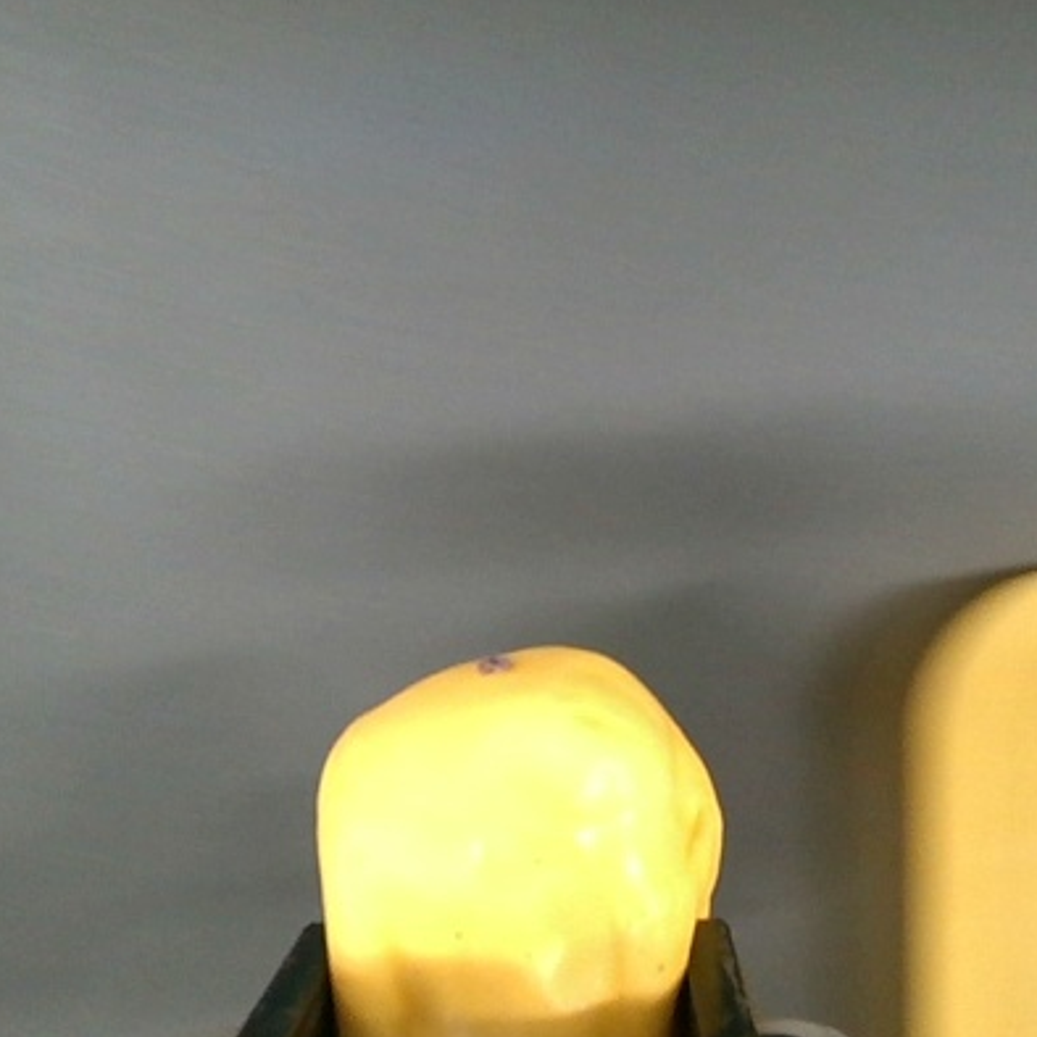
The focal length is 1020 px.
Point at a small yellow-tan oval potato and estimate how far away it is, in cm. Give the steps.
Location: (517, 817)
Opposite edges: (330, 948), (688, 948)
Size in pixels = 688 − 330 = 358 px
True size ≈ 5.1 cm
Distance = focal length × true size / size in pixels = 1020 × 5.1 / 358 = 14.5 cm
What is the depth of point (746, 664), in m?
0.267
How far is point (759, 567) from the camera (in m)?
0.260
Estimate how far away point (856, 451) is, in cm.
25.6
